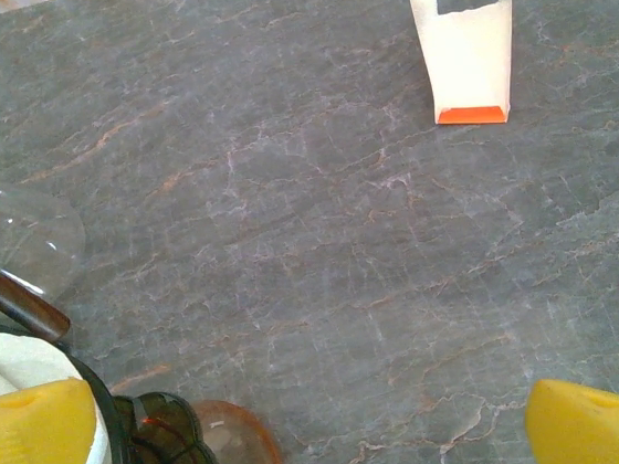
Can you tell if the point at column 226, row 35 is closer to the camera than the amber-based dripper near column 166, row 459? Reply YES or NO. NO
Can you tell if the point at column 438, row 242 is more than 65 cm away from the camera? Reply YES or NO. NO
Looking at this photo, is the point at column 474, row 368 or the point at column 476, row 112 farther from where the picture was taken? the point at column 476, row 112
The amber-based dripper near column 166, row 459 and the point at column 199, row 159: distance? 27.1 cm
